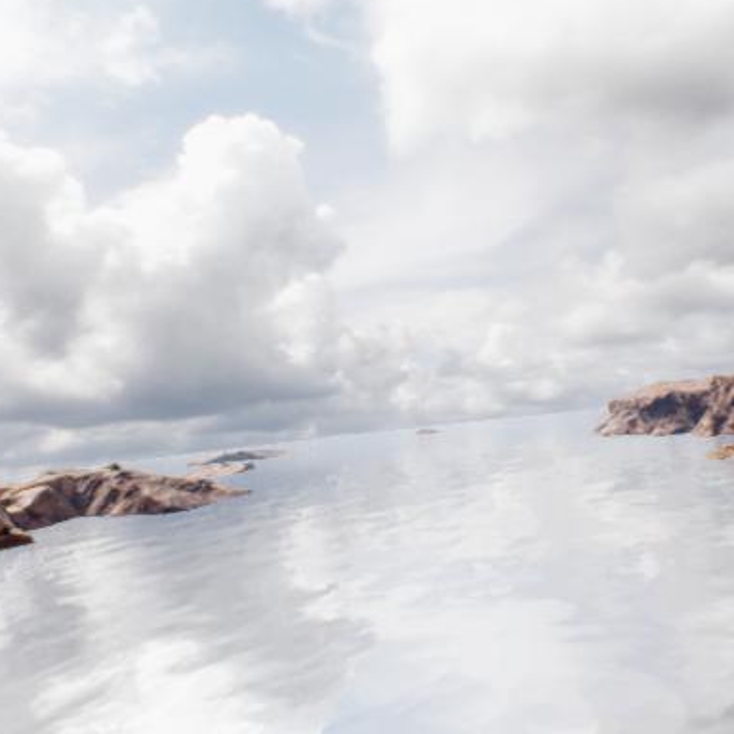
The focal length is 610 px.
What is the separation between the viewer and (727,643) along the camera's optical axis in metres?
36.4

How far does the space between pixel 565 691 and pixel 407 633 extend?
13.4 m

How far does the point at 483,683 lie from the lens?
3511 cm

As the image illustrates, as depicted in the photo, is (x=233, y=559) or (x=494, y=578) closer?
(x=494, y=578)

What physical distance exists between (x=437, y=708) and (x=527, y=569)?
2623cm

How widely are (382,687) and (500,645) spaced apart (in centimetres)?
875

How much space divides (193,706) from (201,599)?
77.3ft

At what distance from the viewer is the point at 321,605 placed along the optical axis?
174 feet

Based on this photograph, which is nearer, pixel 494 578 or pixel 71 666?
pixel 71 666

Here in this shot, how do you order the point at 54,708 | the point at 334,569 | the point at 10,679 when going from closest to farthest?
1. the point at 54,708
2. the point at 10,679
3. the point at 334,569

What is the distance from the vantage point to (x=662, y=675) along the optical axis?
33472 millimetres

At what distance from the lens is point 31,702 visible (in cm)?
3982

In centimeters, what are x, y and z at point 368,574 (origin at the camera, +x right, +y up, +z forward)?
(22, -2073, 6116)

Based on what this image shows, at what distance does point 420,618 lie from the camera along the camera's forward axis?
154 feet

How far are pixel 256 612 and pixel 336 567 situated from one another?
14.2m

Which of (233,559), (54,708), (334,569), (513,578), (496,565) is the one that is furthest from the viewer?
(233,559)

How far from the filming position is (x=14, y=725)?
121 ft

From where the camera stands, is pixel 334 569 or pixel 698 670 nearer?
pixel 698 670

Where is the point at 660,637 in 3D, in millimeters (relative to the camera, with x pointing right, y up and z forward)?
(18187, -16894, 38442)

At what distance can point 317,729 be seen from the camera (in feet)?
105

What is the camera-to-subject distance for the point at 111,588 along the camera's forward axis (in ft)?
223

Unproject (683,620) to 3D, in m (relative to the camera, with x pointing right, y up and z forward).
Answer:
(20.77, -16.78, 40.68)

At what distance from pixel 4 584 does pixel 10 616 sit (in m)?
18.3
